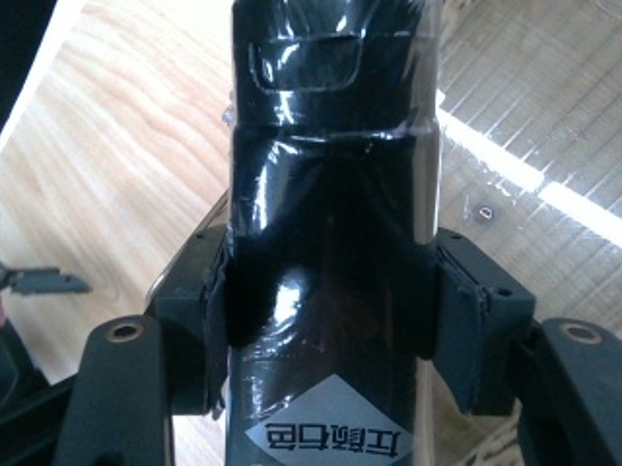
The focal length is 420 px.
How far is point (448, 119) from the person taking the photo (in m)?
0.217

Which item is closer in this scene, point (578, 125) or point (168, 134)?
point (578, 125)

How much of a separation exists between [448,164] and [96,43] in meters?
0.272

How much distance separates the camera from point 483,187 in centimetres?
21.0

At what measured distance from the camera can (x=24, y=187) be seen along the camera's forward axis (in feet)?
1.102

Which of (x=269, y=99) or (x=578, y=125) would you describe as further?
(x=578, y=125)

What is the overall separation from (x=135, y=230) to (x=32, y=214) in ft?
0.367

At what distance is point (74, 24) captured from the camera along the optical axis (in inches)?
12.54

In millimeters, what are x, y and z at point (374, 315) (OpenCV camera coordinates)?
(11, 15, 76)

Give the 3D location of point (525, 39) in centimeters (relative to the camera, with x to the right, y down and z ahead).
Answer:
(10.2, -9.2, 20.5)

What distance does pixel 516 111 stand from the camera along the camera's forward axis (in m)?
0.206

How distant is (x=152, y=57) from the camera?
0.948ft

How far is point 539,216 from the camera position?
0.661 feet

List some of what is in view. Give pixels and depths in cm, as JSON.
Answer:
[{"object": "glossy black plastic-wrapped cylindrical bottle", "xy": [329, 195], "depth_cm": 7.2}]

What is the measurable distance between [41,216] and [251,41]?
0.328 m

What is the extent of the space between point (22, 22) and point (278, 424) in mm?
1182

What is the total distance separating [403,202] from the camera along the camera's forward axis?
0.245ft
